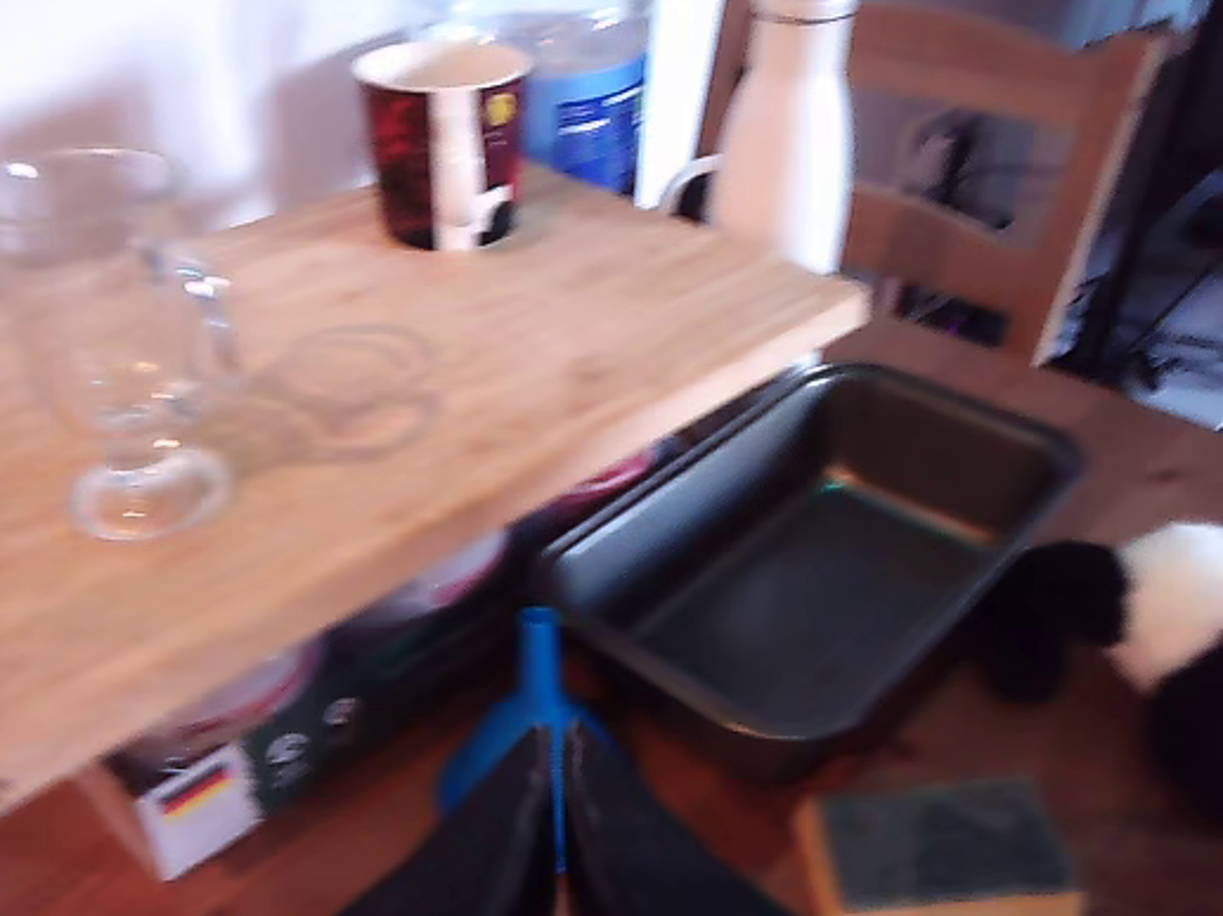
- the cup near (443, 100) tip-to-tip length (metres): 0.11
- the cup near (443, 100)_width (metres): 0.07
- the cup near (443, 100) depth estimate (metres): 0.47
